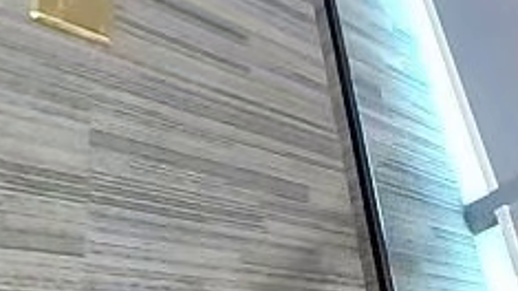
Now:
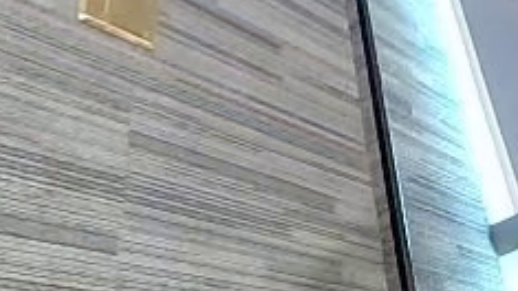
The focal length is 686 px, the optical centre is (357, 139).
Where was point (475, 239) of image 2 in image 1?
[449, 219]
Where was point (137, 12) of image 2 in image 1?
[93, 7]
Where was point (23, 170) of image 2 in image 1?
out of view
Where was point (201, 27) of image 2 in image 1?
[161, 20]
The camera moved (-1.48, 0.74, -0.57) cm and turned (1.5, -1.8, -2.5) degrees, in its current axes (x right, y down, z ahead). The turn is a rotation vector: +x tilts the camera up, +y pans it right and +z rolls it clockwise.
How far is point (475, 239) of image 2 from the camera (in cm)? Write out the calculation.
Match in image 1: (449, 219)
Lens distortion: small
Corrected for the turn = (449, 219) rotated by (-1.5, 1.8, 2.5) degrees = (467, 242)
Disparity in x = 467 - 475 = -8 px, too small to triangulate
Estimated depth ~ 129.1 cm
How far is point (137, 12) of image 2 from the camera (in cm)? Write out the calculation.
Match in image 1: (93, 7)
Lens distortion: small
Corrected for the turn = (93, 7) rotated by (-1.5, 1.8, 2.5) degrees = (124, 16)
Disparity in x = 124 - 137 = -13 px
Pixels from centre = 124 - 357 = -233 px
Depth = (focal length * move right - pixels from centre * move ahead) / disparity = (686 * (-1.48) - (-233) * (-0.57)) / (-13) = (-1015.28 - 132.81) / (-13) = -1148.09 / (-13) = 88.3 cm
